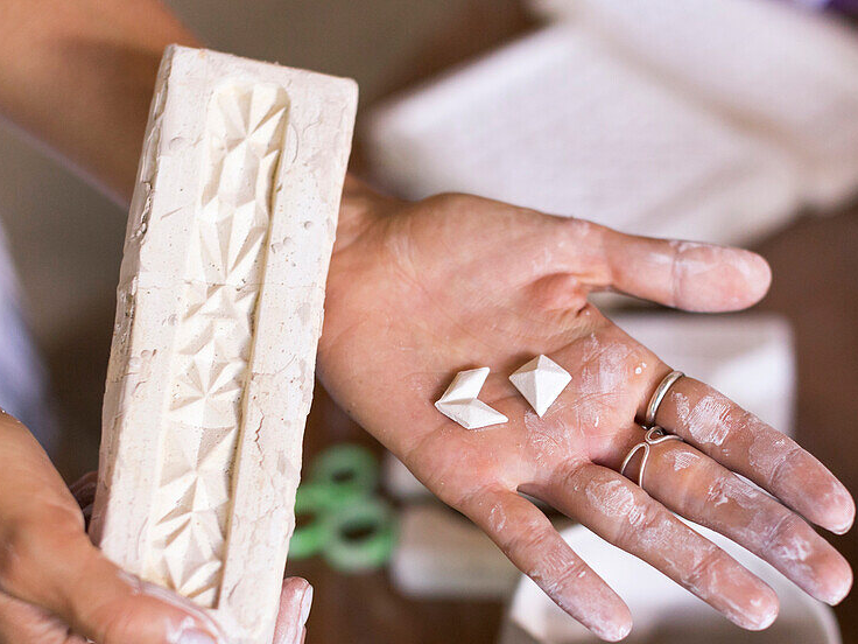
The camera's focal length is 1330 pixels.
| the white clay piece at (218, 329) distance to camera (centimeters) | 42 |
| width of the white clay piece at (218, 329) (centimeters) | 6 |
